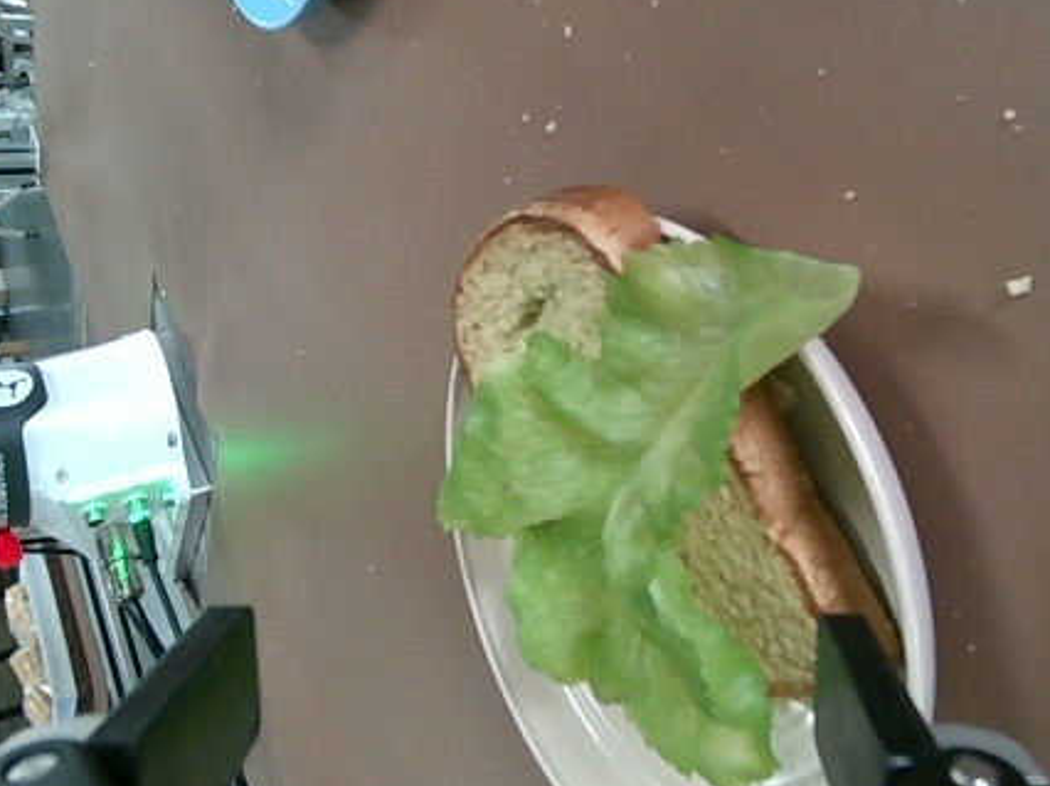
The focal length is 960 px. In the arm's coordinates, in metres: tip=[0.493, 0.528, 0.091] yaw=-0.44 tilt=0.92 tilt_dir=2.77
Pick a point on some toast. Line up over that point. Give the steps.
Toast: at (772, 518)
Where the gripper would land: (861, 506)
Gap right in the picture ≈ -0.013 m
Gap up in the picture ≈ -0.003 m
Picture right, in the arm's axes = (cos(yaw), sin(yaw)) = (cos(-0.44), sin(-0.44)) = (0.905, -0.426)
Picture up, in the arm's axes = (-sin(yaw), cos(yaw)) = (0.426, 0.905)
Move = gap right × picture right + gap up × picture up = -0.013 × (0.905, -0.426) + (-0.003) × (0.426, 0.905) = (-0.013, 0.003) m
New position = tip + move = (0.493, 0.528) + (-0.013, 0.003) = (0.480, 0.531) m
Length of the move = √((-0.013)² + 0.003²) = 0.013 m
Lined up before the move (within 0.02 m)? 0.013 < 0.02, so yes
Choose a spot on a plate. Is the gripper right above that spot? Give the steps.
Plate: at (878, 474)
Where the gripper would land: (861, 506)
Gap right in the picture ≈ 0.014 m
Gap up in the picture ≈ 0.014 m
Picture right, in the arm's axes = (cos(yaw), sin(yaw)) = (cos(-0.44), sin(-0.44)) = (0.905, -0.426)
Picture up, in the arm's axes = (-sin(yaw), cos(yaw)) = (0.426, 0.905)
Move = gap right × picture right + gap up × picture up = 0.014 × (0.905, -0.426) + 0.014 × (0.426, 0.905) = (0.019, 0.007) m
New position = tip + move = (0.493, 0.528) + (0.019, 0.007) = (0.512, 0.535) m
Length of the move = √(0.019² + 0.007²) = 0.02025 m
Lined up (within 0.02 m)? 0.02025 ≥ 0.02, so no
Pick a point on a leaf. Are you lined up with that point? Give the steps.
Leaf: at (632, 474)
Where the gripper would land: (861, 506)
Gap right in the picture ≈ -0.042 m
Gap up in the picture ≈ 0.004 m
Picture right, in the arm's axes = (cos(yaw), sin(yaw)) = (cos(-0.44), sin(-0.44)) = (0.905, -0.426)
Picture up, in the arm's axes = (-sin(yaw), cos(yaw)) = (0.426, 0.905)
Move = gap right × picture right + gap up × picture up = -0.042 × (0.905, -0.426) + 0.004 × (0.426, 0.905) = (-0.036, 0.022) m
New position = tip + move = (0.493, 0.528) + (-0.036, 0.022) = (0.457, 0.550) m
Length of the move = √((-0.036)² + 0.022²) = 0.042 m
Lined up (within 0.02 m)? 0.042 ≥ 0.02, so no
